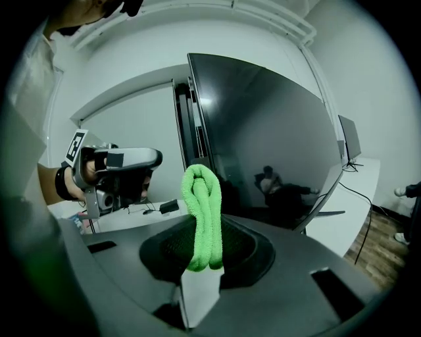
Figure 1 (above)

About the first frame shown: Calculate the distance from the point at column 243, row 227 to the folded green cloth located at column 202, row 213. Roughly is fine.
4 cm
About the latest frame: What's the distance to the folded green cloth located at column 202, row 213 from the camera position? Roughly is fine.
9 cm
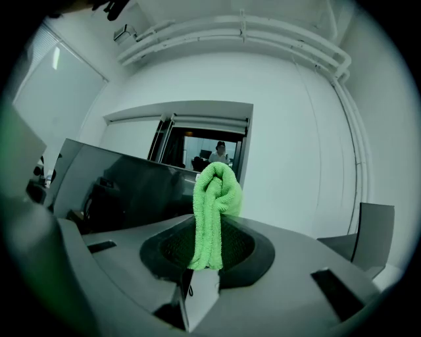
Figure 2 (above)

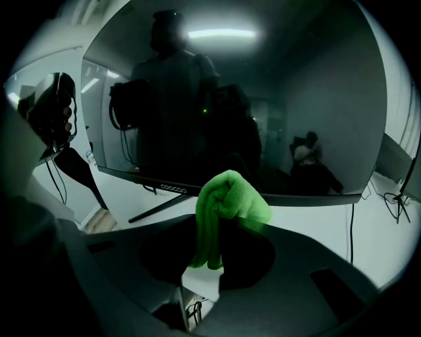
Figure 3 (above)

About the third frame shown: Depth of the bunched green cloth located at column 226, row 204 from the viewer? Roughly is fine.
10 cm
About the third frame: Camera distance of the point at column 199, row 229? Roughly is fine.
9 cm
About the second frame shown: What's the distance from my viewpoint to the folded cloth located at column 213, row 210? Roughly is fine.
9 cm
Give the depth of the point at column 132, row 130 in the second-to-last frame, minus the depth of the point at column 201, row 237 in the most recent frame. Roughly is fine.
90 cm
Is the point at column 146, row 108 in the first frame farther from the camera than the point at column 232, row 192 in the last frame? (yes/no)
yes
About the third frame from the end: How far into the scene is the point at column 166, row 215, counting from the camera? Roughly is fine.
43 cm
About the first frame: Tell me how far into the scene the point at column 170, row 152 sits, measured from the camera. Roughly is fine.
78 cm
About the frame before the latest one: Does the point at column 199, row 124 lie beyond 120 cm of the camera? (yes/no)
no
